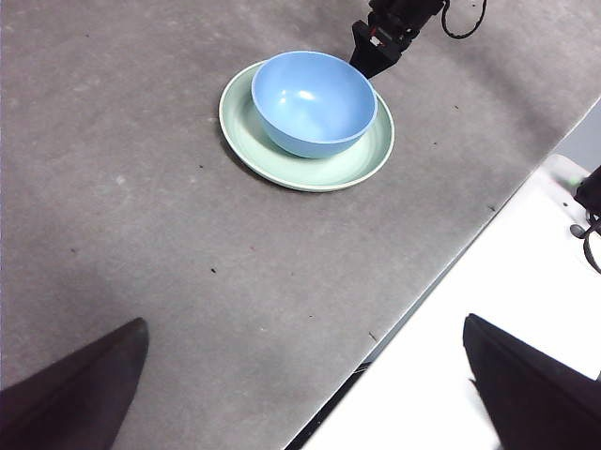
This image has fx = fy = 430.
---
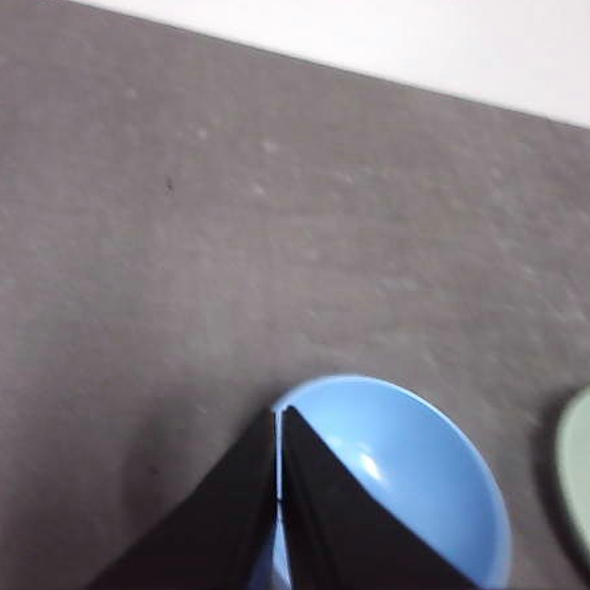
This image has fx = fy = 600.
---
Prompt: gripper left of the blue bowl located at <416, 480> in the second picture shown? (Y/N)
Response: Y

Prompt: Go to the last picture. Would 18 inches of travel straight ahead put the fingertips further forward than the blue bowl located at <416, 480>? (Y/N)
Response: Y

